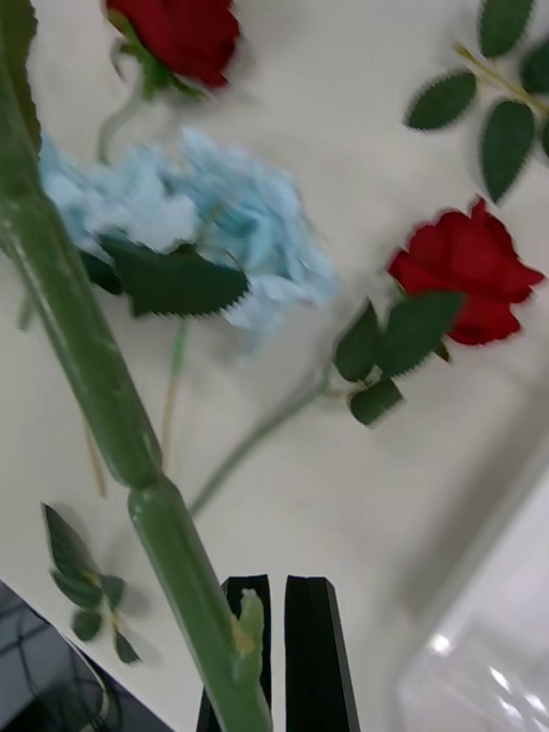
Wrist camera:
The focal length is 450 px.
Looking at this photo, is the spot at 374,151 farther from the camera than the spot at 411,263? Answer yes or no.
Yes.
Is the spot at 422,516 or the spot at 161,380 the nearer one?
spot at 422,516
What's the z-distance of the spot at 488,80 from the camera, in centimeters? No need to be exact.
28
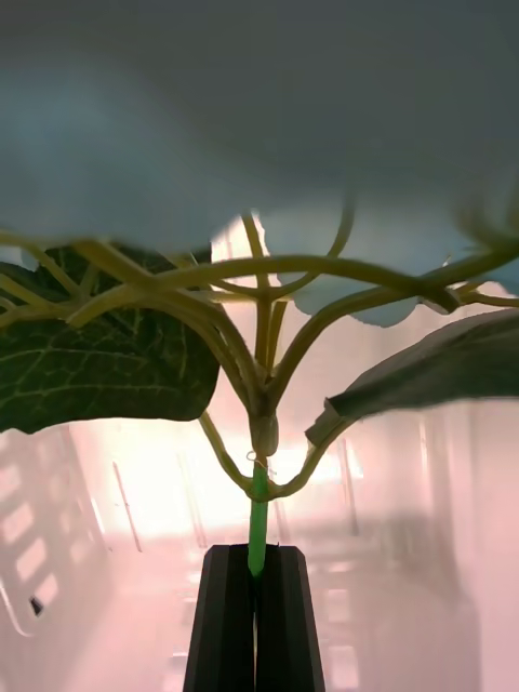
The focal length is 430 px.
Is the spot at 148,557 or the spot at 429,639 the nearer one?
spot at 429,639
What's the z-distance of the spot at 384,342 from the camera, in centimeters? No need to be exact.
26
